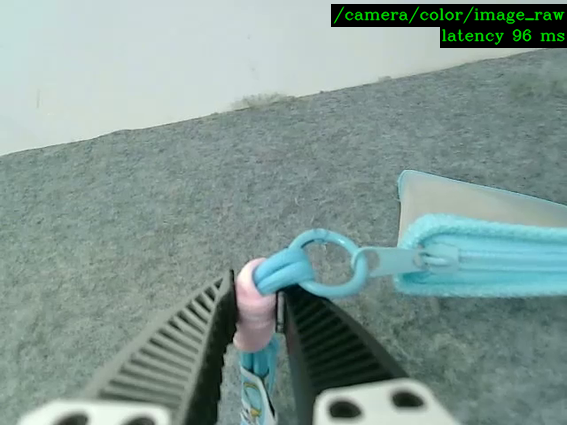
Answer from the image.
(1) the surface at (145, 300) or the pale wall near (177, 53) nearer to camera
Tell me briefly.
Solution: The surface at (145, 300), by the look of it.
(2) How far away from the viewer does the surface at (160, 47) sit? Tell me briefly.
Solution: Roughly 14.6 inches.
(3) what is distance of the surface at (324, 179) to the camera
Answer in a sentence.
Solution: I'd say 12.6 inches.
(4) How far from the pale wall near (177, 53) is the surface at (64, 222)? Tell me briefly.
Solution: ~7.2 inches
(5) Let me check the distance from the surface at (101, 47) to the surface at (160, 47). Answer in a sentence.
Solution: I'd say 2.0 inches.
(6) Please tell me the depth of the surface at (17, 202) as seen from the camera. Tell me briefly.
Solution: Around 14.0 inches.
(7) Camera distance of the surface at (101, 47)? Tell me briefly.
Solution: Close to 14.3 inches.
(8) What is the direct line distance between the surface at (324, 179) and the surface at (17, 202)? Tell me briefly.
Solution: ~10.7 inches
